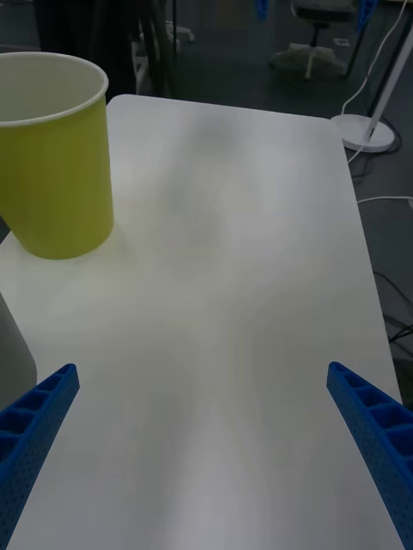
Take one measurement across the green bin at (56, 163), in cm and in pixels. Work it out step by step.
Physical size ≈ 28.5 cm
Edge pixels: (56, 54), (56, 259)
Size in pixels = 259 - 54 = 205 px
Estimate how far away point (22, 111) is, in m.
0.495
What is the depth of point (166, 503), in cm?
33.3
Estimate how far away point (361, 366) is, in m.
0.439
